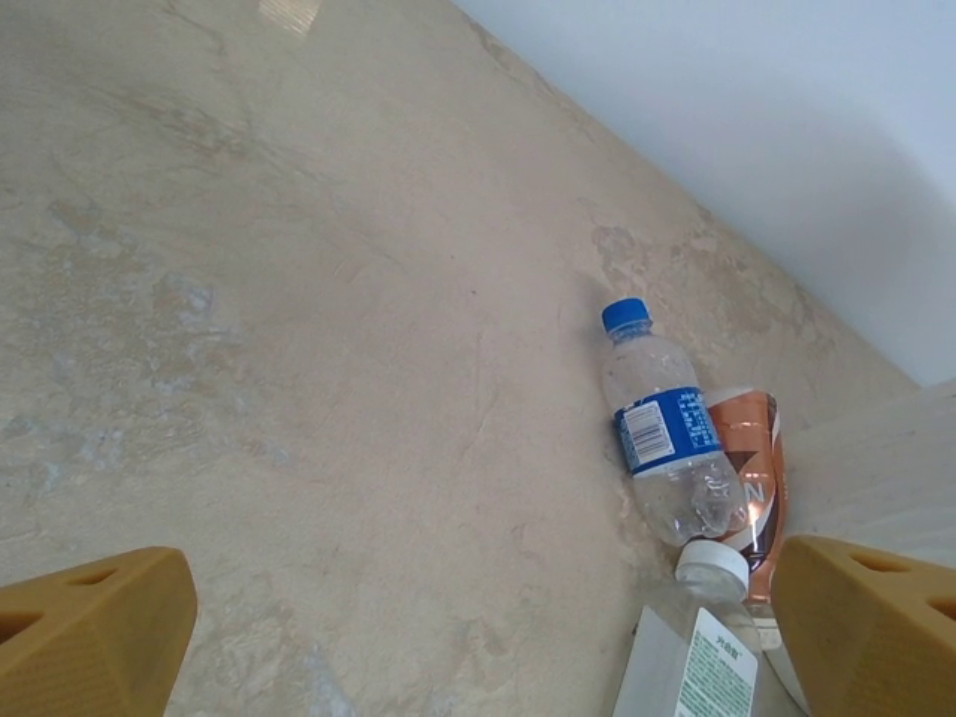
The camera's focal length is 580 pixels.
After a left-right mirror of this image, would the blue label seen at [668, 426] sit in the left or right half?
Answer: left
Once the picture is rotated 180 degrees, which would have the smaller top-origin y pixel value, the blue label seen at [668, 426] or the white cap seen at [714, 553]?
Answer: the white cap
